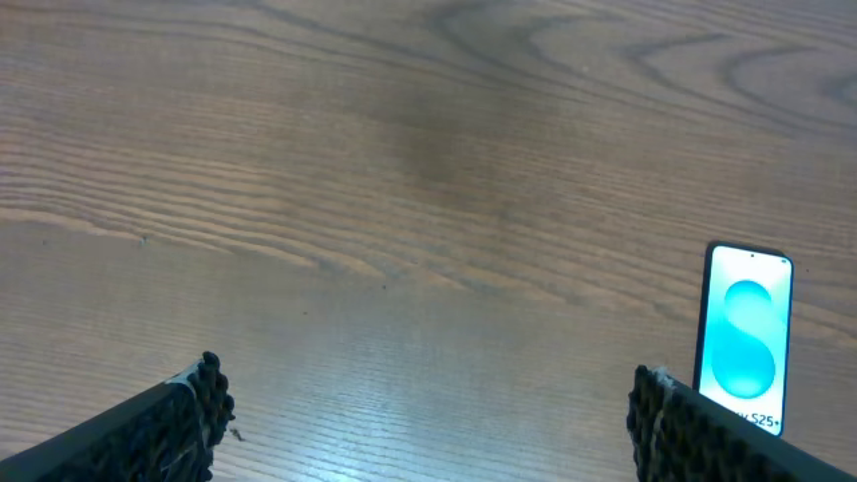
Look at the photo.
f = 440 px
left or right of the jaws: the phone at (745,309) Looks like right.
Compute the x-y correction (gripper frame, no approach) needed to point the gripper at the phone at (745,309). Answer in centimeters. Shift 27.6 cm to the right and 14.9 cm down.
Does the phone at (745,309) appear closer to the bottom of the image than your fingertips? No.
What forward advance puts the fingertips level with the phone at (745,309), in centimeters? 24.4 cm more.
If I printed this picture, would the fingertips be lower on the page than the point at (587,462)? No.
